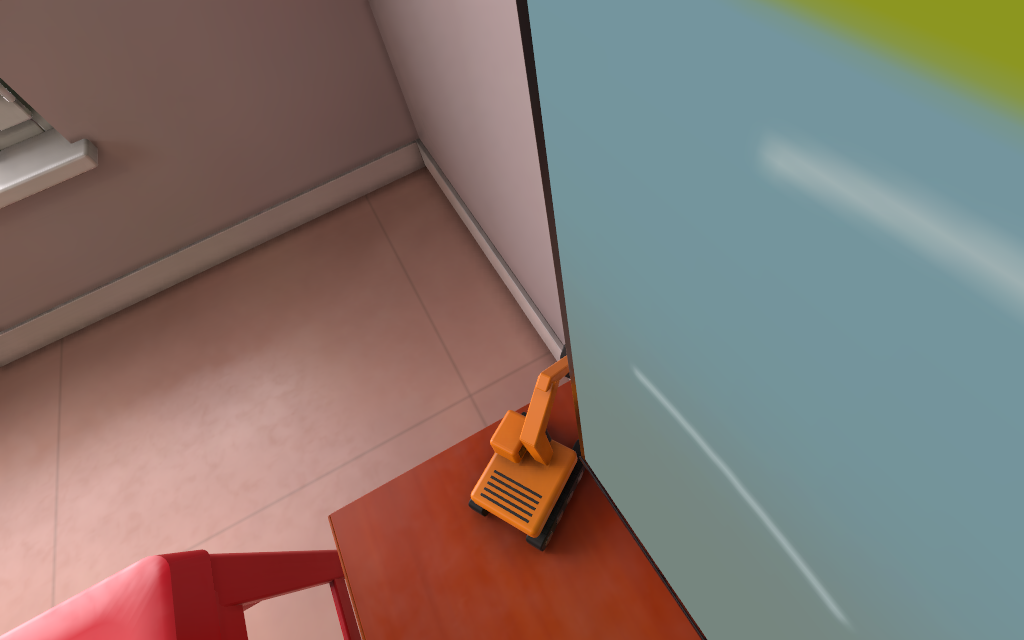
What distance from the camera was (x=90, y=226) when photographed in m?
1.082

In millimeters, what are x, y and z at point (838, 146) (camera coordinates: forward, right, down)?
(61, 39, -21)

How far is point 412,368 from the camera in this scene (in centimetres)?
101.9

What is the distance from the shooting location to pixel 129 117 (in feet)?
3.194

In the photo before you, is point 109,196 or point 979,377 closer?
point 979,377

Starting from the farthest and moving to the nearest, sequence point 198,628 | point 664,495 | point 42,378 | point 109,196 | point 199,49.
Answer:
point 42,378
point 109,196
point 199,49
point 198,628
point 664,495

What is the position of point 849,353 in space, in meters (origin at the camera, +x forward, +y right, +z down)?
(0.077, 0.052, 0.005)

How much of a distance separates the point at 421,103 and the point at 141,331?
84.7 centimetres

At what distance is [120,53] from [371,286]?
602 mm

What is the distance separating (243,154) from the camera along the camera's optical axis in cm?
112.1

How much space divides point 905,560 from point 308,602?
0.921 meters

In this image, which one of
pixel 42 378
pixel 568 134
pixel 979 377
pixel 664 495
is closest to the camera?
pixel 979 377

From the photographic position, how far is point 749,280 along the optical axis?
90 mm

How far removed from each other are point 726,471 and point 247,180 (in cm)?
127.5

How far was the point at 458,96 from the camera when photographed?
735 mm

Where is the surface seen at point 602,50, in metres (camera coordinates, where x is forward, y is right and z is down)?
(0.094, 0.017, -0.050)

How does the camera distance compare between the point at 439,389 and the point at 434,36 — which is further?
the point at 439,389

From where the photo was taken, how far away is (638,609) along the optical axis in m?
0.414

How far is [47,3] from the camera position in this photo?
31.96 inches

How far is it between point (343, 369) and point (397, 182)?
549mm

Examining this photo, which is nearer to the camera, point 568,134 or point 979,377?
point 979,377

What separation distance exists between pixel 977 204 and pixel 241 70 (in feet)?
3.991

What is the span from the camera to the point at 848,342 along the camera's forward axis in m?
0.076
